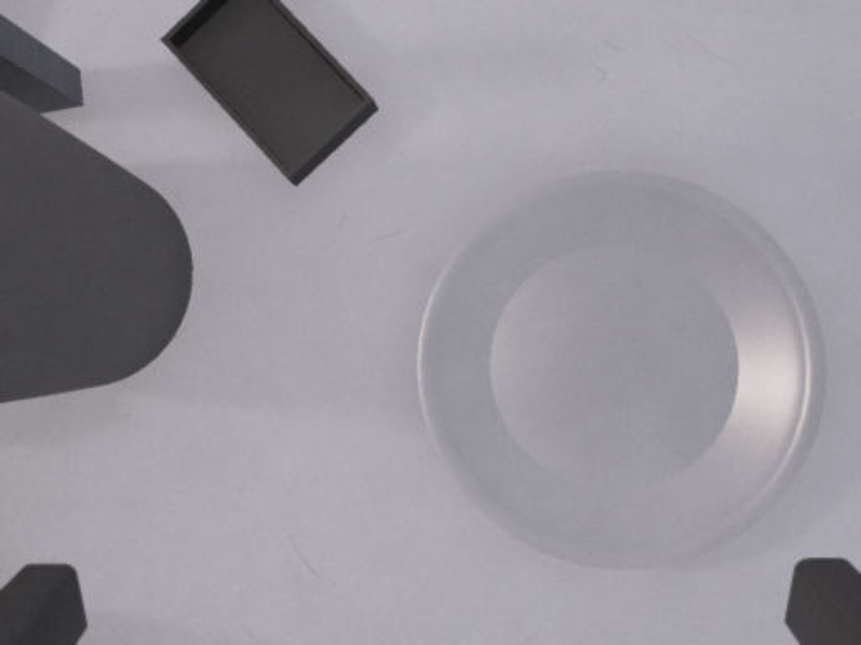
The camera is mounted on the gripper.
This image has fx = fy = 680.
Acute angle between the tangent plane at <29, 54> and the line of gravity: 0°
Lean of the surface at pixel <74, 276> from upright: 2°
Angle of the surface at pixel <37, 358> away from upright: 2°
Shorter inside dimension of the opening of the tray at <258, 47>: 38 mm
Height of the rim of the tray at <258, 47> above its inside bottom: 8 mm
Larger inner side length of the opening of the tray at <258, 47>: 70 mm
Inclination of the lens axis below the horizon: 83°
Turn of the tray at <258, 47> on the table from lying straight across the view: 48°
